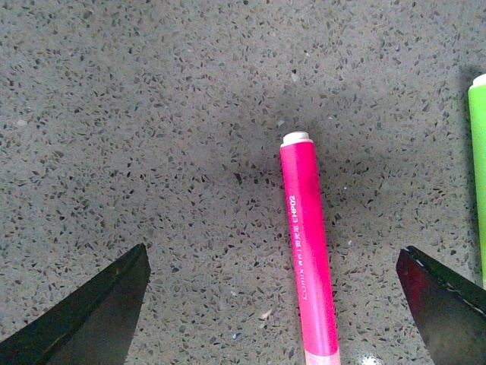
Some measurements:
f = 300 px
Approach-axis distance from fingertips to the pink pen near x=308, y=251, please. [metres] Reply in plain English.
The forward distance from the fingertips along the gripper's axis to the pink pen near x=308, y=251 is 0.022 m.
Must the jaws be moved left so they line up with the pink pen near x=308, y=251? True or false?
False.
